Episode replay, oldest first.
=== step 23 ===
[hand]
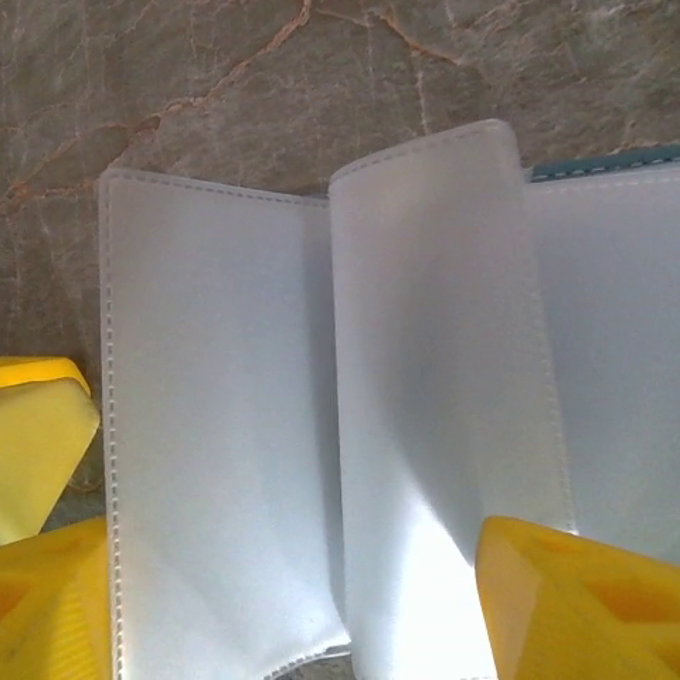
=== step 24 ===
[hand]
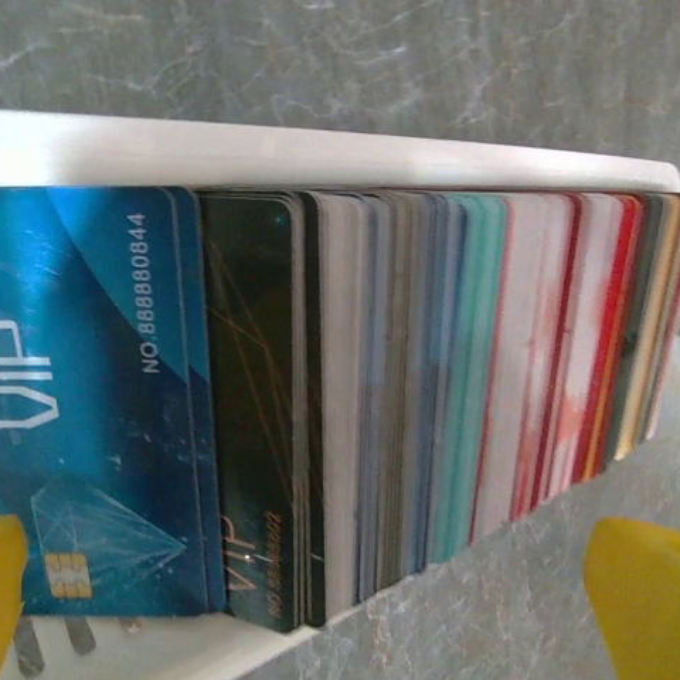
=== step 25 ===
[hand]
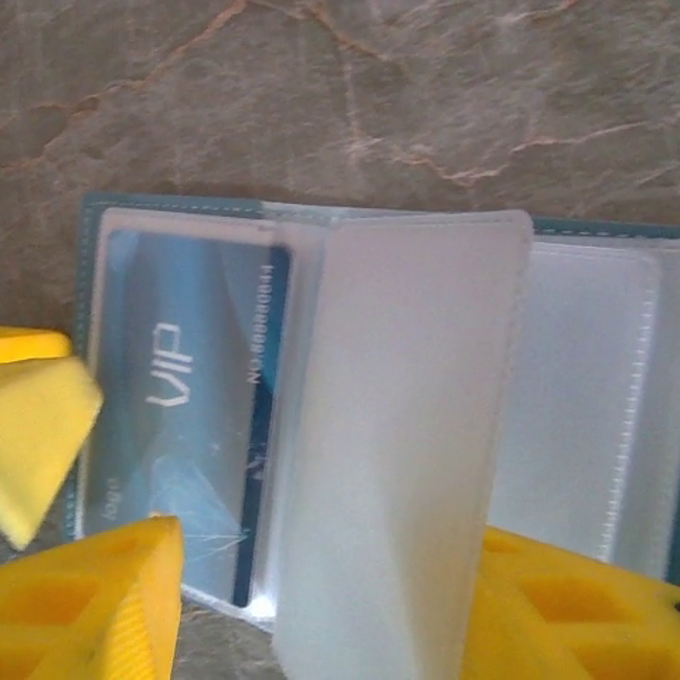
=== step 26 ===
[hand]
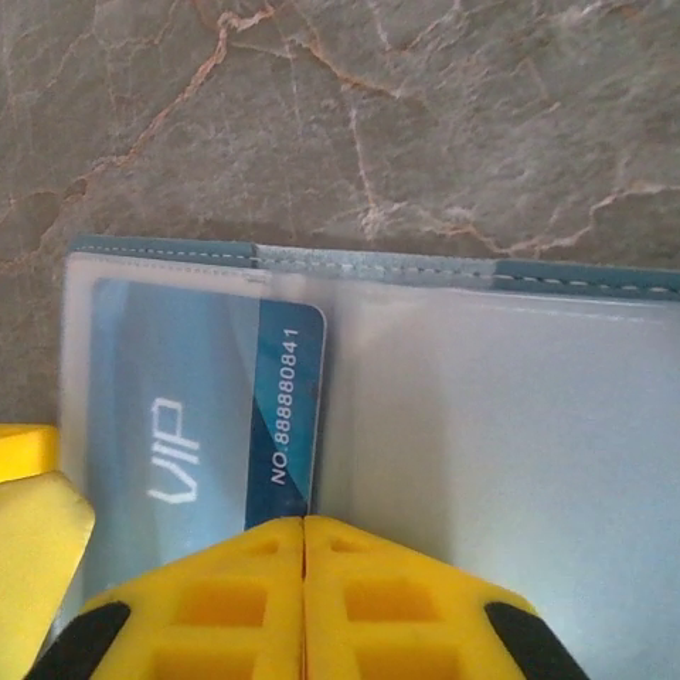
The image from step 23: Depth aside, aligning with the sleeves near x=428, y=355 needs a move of 23 millimetres right and 24 millimetres up.
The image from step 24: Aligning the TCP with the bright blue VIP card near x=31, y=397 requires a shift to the left.
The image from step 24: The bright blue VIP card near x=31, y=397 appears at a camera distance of 95 millimetres.
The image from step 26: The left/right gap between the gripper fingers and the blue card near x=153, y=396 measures 35 millimetres left.
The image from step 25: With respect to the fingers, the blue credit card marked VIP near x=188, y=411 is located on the left.
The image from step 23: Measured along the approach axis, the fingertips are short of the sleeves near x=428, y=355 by 23 millimetres.
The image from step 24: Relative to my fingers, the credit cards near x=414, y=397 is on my right.
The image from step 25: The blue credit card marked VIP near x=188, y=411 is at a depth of 134 millimetres.
